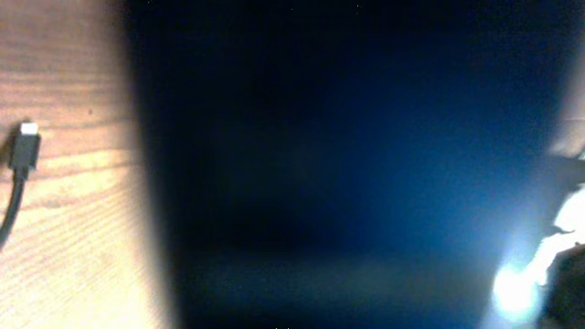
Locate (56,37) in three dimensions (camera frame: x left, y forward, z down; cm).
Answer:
(16.2, 19.9, -8.7)

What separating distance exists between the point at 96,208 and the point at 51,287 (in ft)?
0.191

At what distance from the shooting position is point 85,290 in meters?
0.219

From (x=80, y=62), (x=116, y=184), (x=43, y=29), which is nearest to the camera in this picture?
(x=43, y=29)

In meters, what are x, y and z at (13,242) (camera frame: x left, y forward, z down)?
(0.168, 0.175, 0.046)

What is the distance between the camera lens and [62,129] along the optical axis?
0.203 meters

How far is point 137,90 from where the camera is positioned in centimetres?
26.6

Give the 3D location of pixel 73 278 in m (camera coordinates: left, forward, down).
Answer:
(0.159, 0.210, 0.081)

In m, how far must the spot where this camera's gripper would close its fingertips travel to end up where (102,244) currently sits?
0.207

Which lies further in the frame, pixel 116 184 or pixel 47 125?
pixel 116 184

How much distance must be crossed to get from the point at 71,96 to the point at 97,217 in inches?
3.63

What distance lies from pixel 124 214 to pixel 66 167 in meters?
0.066

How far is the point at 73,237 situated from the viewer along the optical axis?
21.0 cm

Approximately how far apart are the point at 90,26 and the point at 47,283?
0.609 ft

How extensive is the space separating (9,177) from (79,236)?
6.2cm

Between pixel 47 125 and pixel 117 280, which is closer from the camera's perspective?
pixel 47 125

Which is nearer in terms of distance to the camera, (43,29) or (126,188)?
(43,29)

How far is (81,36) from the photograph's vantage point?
216 mm

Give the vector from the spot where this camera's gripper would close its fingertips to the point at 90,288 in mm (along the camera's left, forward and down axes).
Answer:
(154, 128, 60)

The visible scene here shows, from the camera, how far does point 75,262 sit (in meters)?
0.212

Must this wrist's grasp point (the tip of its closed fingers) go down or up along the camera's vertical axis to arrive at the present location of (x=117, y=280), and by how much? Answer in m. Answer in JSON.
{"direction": "down", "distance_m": 0.063}

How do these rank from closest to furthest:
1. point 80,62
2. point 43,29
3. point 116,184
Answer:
point 43,29
point 80,62
point 116,184

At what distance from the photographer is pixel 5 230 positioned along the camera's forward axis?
0.167m

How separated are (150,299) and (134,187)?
111mm

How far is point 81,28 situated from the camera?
0.216 meters

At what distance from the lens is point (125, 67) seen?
254 millimetres
